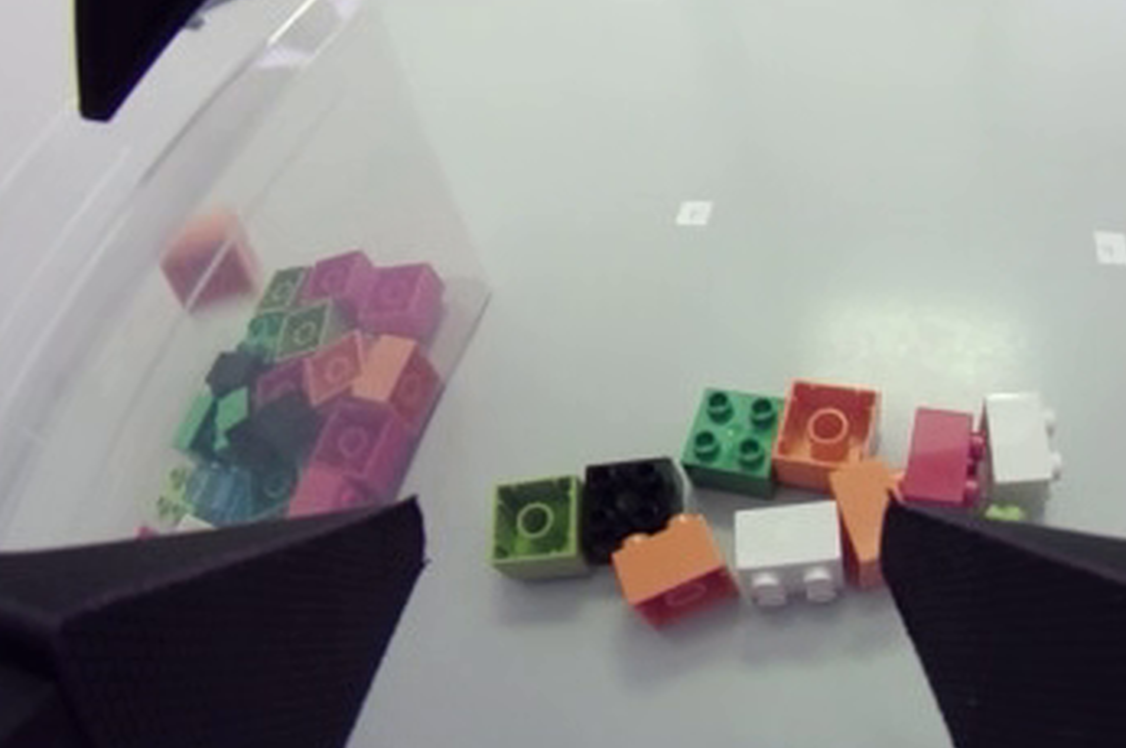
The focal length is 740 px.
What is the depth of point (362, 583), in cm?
8.6
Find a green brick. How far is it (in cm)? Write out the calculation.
Position in the image: (727, 453)
Opposite edges: (724, 487), (740, 394)
Span in pixels = sqrt((740 - 724)**2 + (487 - 394)**2) = 94 px
Physical span ~ 3.3 cm
Depth = focal length * physical span / span in pixels = 740 * 3.3 / 94 = 26.0 cm
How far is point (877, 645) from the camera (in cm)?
21.3
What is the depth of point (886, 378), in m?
0.270
